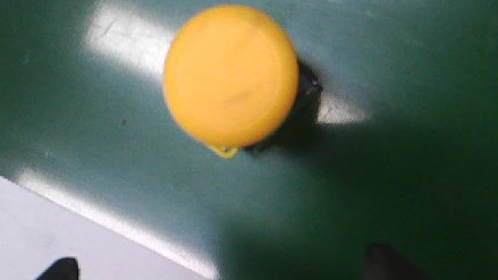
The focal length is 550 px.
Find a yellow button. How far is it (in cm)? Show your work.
Location: (231, 65)
Opposite edges: (181, 126), (280, 27)
Apparent size = sqrt((280 - 181)^2 + (126 - 27)^2) = 140 px
Real size: about 3.7 cm
Depth = focal length * real size / apparent size = 550 * 3.7 / 140 = 14.5 cm
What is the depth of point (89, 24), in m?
0.235
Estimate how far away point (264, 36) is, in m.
0.140
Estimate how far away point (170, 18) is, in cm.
22.7
